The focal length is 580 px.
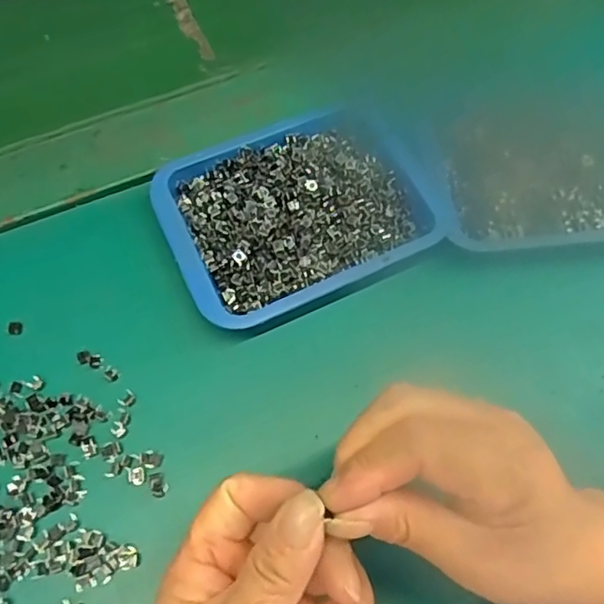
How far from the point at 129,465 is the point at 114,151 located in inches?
7.82

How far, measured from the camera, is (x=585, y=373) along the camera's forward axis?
33.3cm

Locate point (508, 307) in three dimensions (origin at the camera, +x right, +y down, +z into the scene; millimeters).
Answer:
(120, 3, 338)

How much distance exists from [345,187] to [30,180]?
19.7 cm

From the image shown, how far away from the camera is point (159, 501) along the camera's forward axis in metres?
0.296

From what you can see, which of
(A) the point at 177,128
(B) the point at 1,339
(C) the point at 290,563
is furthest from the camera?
(A) the point at 177,128

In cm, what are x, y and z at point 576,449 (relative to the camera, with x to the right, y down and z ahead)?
(15.3, 8.2, 32.3)

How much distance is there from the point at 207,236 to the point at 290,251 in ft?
0.160

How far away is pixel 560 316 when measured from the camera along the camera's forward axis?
33.9 centimetres

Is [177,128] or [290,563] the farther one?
[177,128]

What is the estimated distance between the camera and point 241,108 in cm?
39.7

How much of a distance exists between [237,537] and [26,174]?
265mm

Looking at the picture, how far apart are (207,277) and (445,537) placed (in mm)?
185

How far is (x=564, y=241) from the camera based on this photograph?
343 millimetres

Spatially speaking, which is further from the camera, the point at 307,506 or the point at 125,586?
the point at 125,586

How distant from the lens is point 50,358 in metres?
0.322

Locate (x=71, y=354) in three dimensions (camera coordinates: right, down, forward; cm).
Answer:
(-12.8, 2.9, 32.2)

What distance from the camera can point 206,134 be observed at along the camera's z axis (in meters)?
0.384

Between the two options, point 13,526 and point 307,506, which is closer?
point 307,506

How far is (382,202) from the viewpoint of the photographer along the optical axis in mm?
355

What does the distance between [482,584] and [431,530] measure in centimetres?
2.8

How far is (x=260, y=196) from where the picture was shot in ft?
1.143

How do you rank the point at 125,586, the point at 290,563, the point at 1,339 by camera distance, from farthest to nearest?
the point at 1,339 > the point at 125,586 > the point at 290,563
